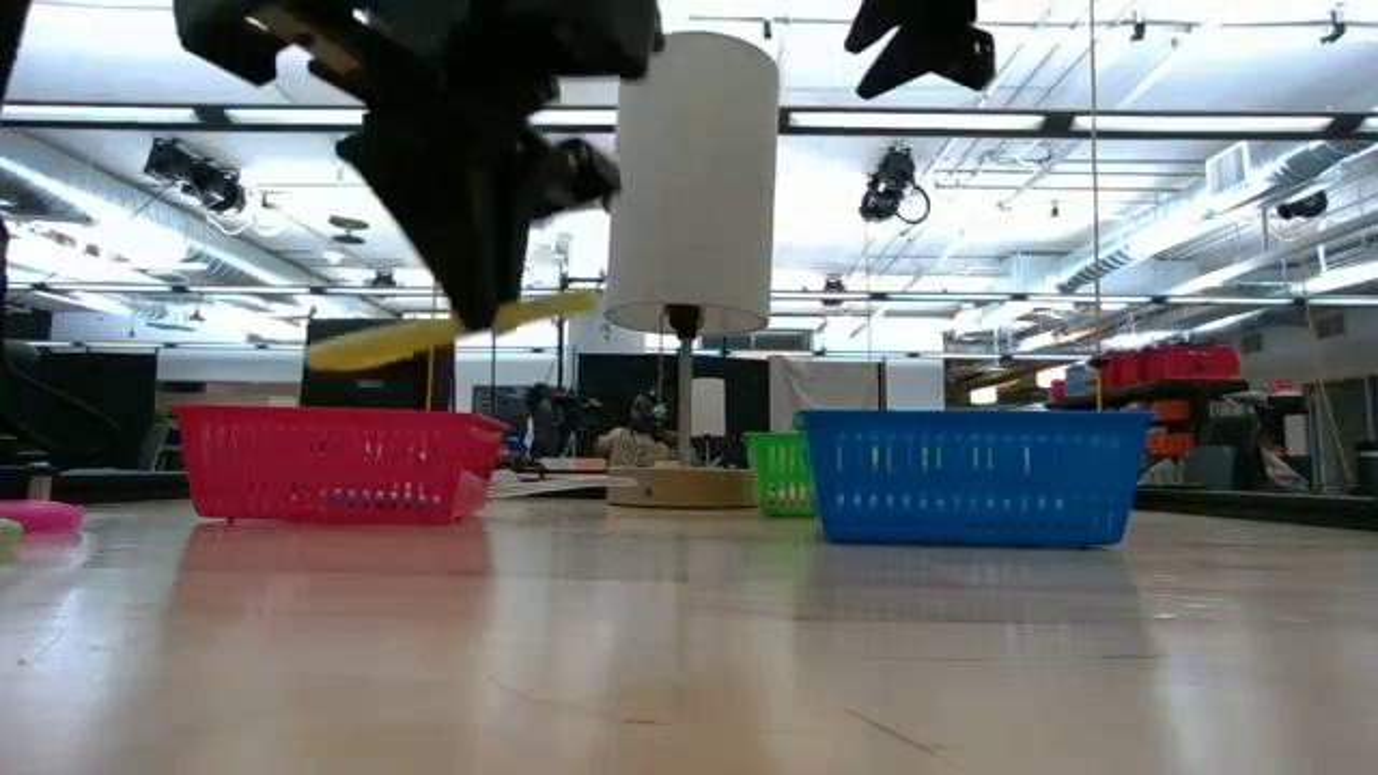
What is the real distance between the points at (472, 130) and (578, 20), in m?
0.053
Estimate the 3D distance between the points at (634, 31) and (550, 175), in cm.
6.5
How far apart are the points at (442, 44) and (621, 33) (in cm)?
6.1
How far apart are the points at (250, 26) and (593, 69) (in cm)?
12.2
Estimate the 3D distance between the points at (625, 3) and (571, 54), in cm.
3.2
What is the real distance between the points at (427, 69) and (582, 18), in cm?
5.5
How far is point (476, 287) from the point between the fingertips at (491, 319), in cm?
1.4
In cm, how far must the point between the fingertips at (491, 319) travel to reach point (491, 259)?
2.3
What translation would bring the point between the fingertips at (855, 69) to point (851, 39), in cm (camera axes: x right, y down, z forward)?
-0.7, -0.9, -2.0
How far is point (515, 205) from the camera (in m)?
0.274
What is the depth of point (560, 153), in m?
0.286
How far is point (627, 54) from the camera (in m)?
0.264
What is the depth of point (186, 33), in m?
0.194
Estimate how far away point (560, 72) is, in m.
0.284
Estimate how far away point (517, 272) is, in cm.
27.3
